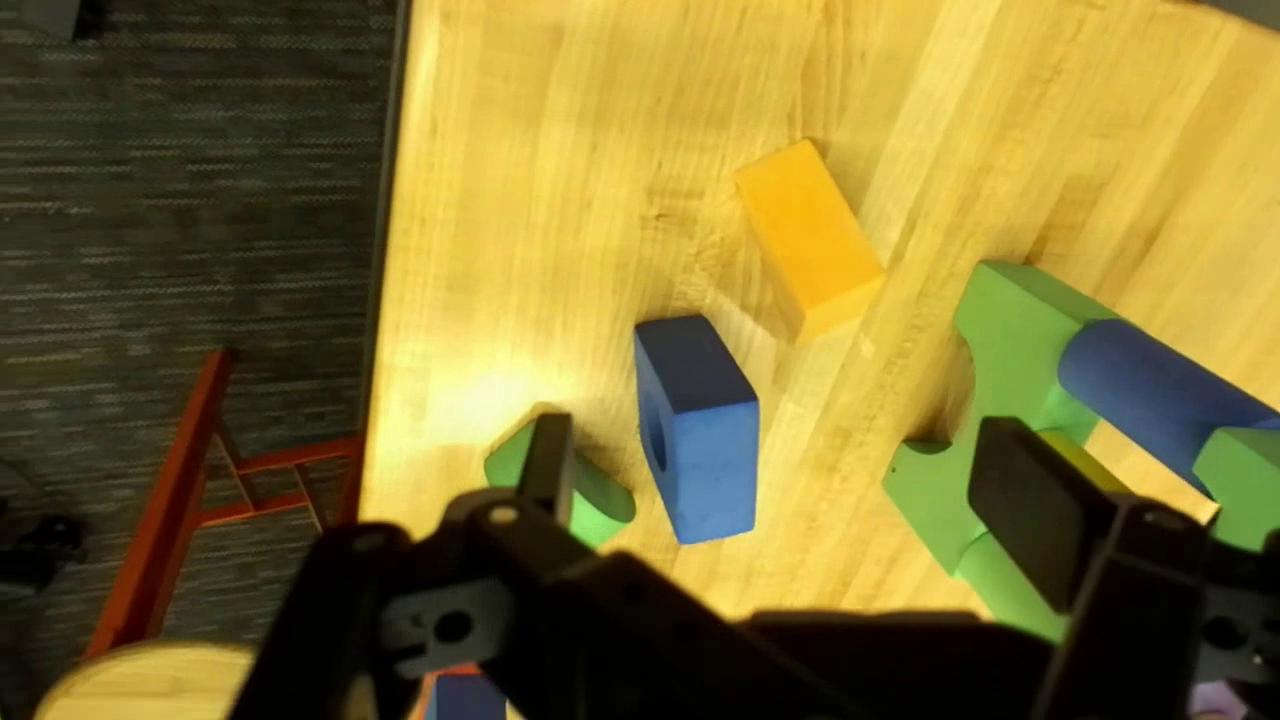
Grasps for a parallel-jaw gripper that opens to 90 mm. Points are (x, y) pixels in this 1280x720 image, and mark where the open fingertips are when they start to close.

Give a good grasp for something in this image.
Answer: [[754, 291], [876, 232]]

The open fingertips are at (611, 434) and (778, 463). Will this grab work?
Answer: Yes

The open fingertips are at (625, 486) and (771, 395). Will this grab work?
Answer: Yes

